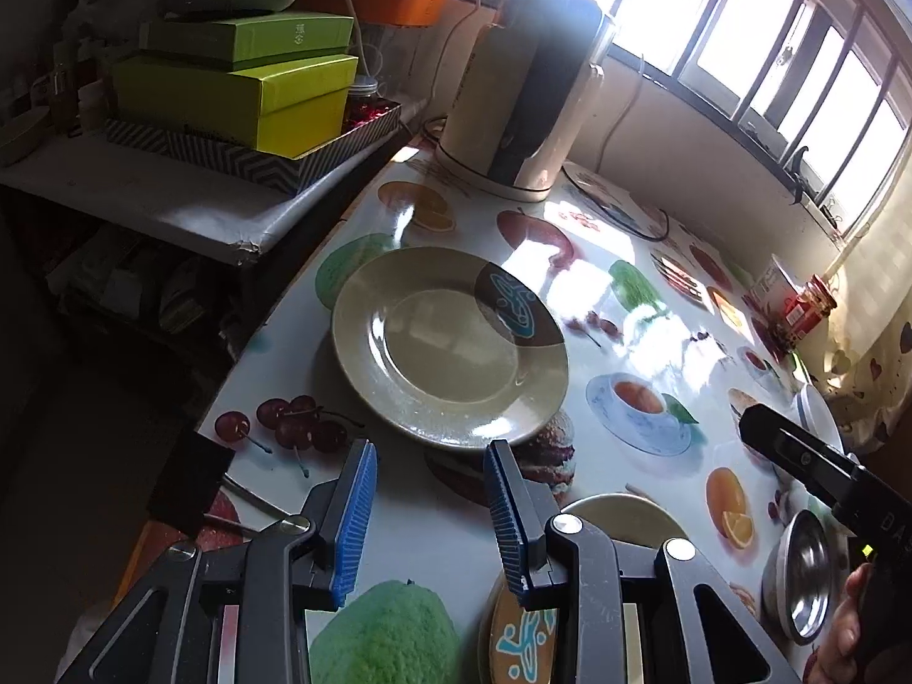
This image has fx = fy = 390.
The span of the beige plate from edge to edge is 14.6 centimeters.
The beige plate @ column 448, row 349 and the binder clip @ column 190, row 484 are 16.3 centimeters apart.
